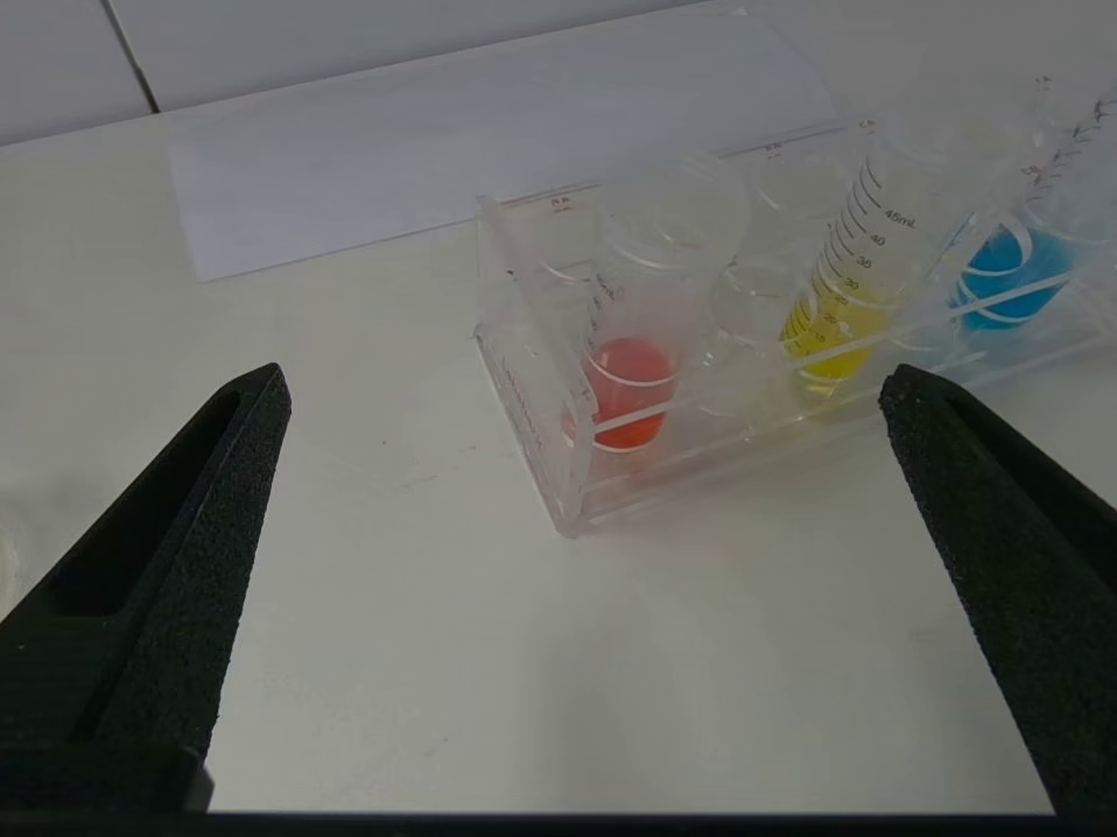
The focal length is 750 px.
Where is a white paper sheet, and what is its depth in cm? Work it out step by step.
Position in the image: (342, 162)
Edges: (177, 200), (797, 52)
Span in pixels = sqrt((797 - 177)^2 + (200 - 52)^2) = 637 px
Real span: about 30.6 cm
Distance from the camera = focal length * real span / span in pixels = 750 * 30.6 / 637 = 36.0 cm
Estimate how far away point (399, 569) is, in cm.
24.0
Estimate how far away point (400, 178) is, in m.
0.325
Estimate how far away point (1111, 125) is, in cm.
20.8
